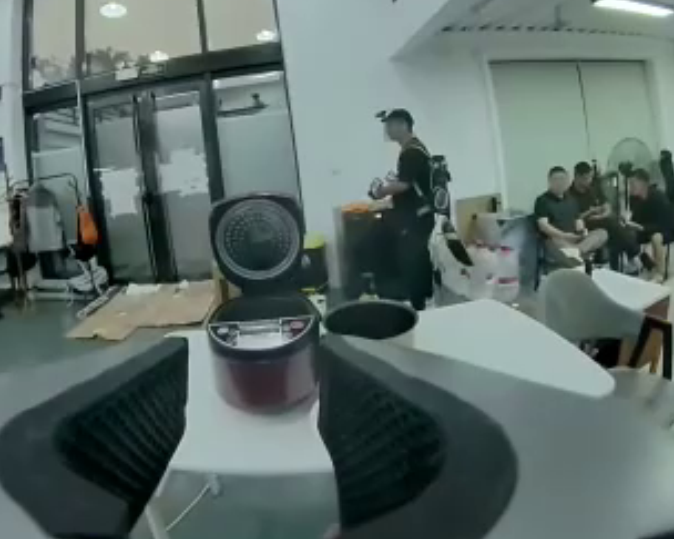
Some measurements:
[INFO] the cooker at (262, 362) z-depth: 0.64 m
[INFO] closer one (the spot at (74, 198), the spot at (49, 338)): the spot at (49, 338)
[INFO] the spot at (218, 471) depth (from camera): 0.58 m
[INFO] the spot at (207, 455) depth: 0.61 m
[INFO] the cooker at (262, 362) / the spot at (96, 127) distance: 4.03 m
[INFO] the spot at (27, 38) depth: 2.43 m
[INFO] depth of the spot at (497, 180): 3.80 m
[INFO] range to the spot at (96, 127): 3.05 m
